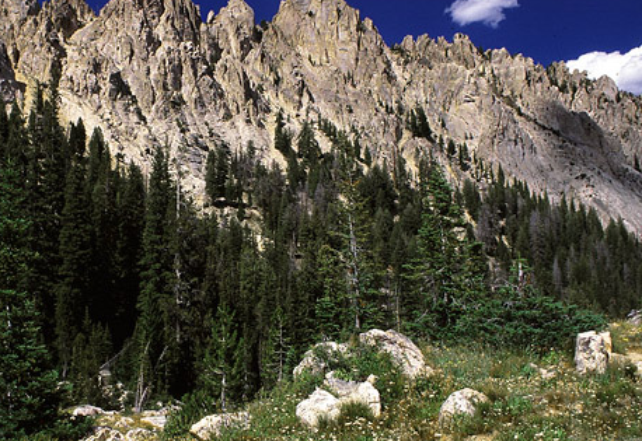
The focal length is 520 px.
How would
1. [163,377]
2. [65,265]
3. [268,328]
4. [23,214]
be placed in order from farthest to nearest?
1. [268,328]
2. [65,265]
3. [163,377]
4. [23,214]

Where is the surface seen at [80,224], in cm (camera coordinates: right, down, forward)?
(-2527, 42, 5125)

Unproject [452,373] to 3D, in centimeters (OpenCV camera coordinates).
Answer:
(254, 306, 1076)

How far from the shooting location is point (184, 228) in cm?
4926

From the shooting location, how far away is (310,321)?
157ft

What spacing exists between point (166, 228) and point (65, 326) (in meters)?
12.5

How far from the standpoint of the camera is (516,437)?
23.4ft

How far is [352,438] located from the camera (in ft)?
24.7

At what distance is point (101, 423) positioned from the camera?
16.9 metres

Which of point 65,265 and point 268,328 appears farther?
point 268,328

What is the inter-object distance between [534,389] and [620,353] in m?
3.30

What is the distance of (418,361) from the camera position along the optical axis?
11755 millimetres

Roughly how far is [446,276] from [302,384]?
78.4 feet

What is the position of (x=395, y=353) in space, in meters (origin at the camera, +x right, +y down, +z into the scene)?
(1.59, 2.95, 11.72)

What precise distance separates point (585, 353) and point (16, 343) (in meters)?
15.6

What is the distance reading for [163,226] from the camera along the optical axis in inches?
1857

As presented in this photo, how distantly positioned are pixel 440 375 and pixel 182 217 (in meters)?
46.1

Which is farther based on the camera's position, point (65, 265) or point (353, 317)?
point (65, 265)

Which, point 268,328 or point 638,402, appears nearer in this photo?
point 638,402

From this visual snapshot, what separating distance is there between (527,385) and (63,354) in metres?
37.7

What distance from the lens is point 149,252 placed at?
45600mm

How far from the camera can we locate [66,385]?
17687mm

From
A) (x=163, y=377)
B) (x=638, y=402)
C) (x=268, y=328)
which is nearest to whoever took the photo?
(x=638, y=402)
